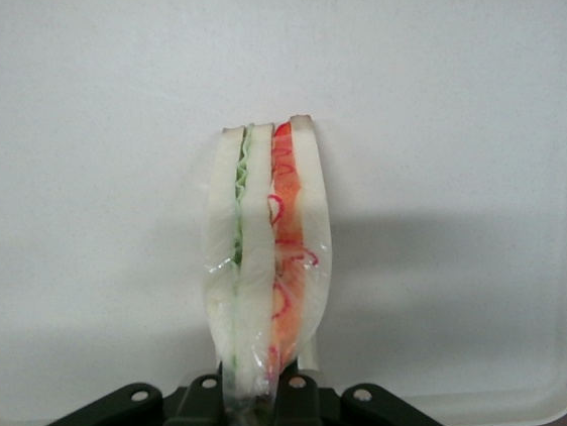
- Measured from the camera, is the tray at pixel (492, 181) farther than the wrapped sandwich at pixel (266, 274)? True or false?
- True.
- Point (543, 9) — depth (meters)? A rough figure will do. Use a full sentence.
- Seen from the camera, point (543, 9) lies at a depth of 0.20 meters.
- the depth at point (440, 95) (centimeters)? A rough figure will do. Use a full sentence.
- Relative to the camera, point (440, 95) sits at a depth of 21 centimeters.
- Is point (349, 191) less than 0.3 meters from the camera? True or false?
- True.
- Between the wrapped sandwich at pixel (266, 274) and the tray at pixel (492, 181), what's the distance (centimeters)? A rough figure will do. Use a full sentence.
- In the real scene, the wrapped sandwich at pixel (266, 274) and the tray at pixel (492, 181) are separated by 15 centimeters, point to point.
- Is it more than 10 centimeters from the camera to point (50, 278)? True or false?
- True.
